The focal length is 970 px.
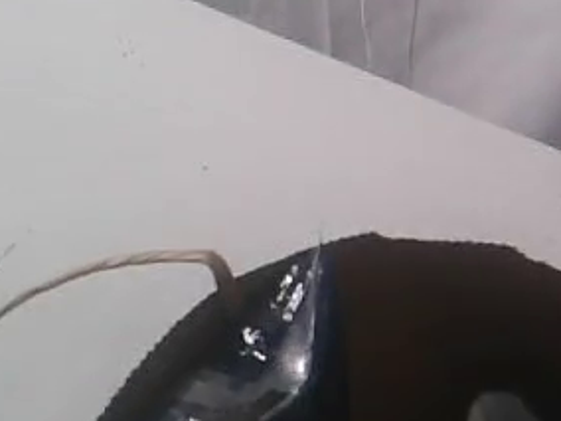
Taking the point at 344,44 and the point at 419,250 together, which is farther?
the point at 344,44

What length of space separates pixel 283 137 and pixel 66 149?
136mm

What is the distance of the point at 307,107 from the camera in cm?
64.5

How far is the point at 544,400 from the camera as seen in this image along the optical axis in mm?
221

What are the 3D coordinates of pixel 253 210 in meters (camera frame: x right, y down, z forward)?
(-0.016, 0.000, 0.584)

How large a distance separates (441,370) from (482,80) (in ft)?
1.78

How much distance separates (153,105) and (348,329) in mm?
454

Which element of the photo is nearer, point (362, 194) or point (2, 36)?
point (362, 194)

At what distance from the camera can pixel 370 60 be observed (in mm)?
814

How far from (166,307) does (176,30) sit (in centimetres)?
24.8

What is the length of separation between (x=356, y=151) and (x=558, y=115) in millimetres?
177

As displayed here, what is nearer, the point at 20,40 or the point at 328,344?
the point at 328,344

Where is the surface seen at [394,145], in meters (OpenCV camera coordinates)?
(0.072, -0.042, 0.617)

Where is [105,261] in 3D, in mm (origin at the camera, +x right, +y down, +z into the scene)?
(-99, 29, 560)

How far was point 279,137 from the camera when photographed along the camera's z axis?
0.63 meters

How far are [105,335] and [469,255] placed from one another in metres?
0.34

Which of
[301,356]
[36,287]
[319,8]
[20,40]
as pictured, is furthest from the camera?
[319,8]

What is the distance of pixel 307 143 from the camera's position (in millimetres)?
622

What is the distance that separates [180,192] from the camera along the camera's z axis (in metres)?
0.60

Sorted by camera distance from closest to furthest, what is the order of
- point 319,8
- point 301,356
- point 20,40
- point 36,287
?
1. point 301,356
2. point 36,287
3. point 20,40
4. point 319,8

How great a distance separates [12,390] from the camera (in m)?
0.51

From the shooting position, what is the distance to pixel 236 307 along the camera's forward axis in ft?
0.73

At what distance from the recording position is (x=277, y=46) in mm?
690
